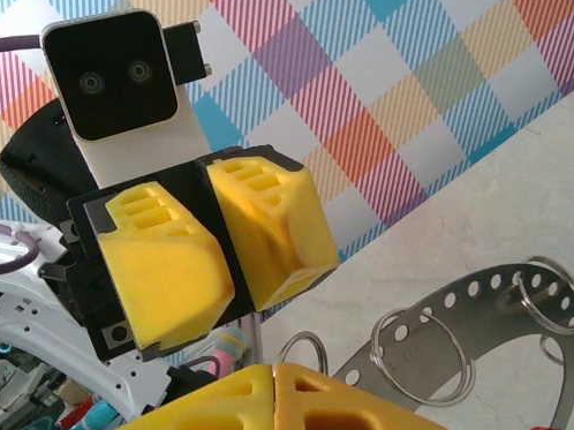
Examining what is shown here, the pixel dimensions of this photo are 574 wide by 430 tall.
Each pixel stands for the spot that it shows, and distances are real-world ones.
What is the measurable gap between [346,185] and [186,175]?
1.967ft

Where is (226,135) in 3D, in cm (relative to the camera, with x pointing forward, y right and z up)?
(70.3, -9.4, 12.4)

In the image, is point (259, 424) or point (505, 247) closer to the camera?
point (259, 424)

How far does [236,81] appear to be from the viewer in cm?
67.8

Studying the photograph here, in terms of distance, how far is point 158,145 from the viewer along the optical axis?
0.185 metres

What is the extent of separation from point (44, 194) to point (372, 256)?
53.7cm

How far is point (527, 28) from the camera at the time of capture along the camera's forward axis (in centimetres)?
70.5

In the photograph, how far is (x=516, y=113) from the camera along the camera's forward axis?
0.750 m

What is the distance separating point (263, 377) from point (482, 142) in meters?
0.767

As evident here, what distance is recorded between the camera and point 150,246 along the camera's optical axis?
11.1 centimetres

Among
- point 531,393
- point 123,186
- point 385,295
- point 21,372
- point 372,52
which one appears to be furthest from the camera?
point 21,372

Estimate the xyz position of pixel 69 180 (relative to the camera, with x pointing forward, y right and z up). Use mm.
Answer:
(232, -114, 18)

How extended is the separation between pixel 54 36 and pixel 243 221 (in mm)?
96

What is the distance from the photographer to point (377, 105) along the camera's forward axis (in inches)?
28.23

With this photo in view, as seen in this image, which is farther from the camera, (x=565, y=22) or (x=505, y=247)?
(x=565, y=22)

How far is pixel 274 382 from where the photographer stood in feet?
0.265

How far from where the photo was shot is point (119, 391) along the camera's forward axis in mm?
455

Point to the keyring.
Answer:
[465,370]
